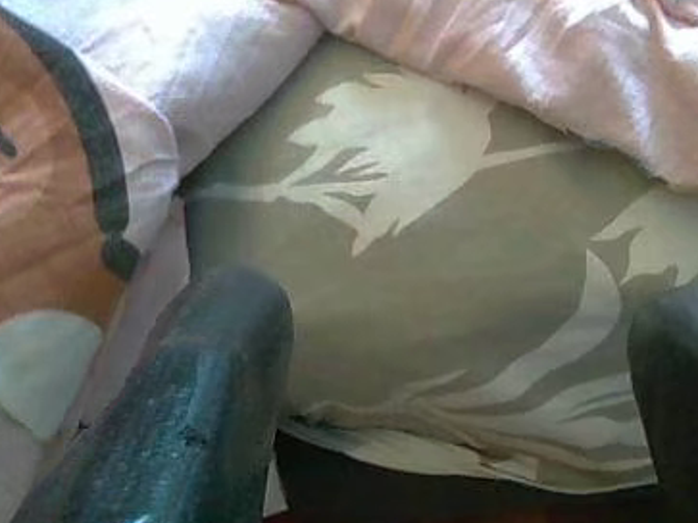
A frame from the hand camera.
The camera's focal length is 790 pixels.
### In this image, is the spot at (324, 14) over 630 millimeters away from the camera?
nope

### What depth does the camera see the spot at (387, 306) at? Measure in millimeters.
It's about 303 millimeters away.

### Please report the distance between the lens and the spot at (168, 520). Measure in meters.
0.058 meters from the camera.

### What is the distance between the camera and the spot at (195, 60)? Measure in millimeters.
Close to 259 millimeters.

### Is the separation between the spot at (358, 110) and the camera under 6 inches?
nope

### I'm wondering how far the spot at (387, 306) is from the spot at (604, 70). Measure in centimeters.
That's roughly 11.9 centimeters.

